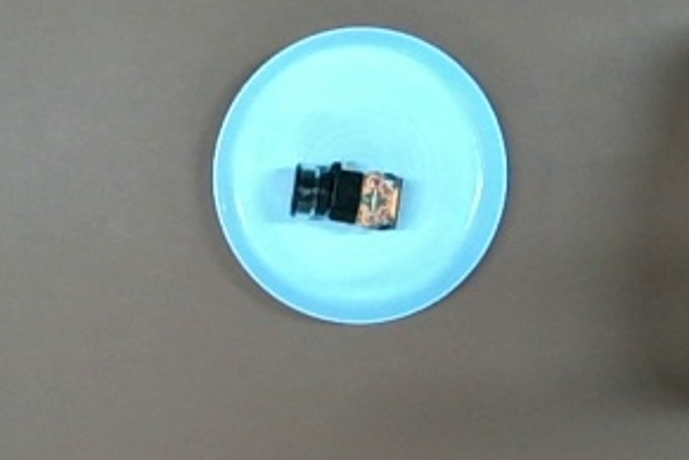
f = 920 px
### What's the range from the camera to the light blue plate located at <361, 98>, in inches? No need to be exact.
23

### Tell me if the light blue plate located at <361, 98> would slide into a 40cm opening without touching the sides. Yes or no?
yes

